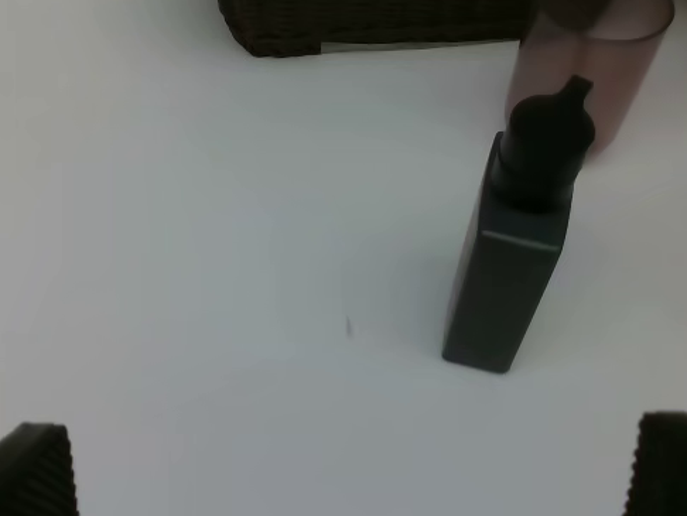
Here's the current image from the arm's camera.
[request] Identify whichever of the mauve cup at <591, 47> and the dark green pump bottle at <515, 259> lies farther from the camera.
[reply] mauve cup
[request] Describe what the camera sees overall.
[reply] A dark rectangular bottle with a black top stands on a plain white surface. Behind it are a pinkish translucent cup and part of a dark woven item at the top edge. Dark ridged gripper tips show in the two bottom corners.
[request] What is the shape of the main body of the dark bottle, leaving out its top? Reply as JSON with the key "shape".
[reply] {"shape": "rectangular box"}
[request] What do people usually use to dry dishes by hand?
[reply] A dish towel
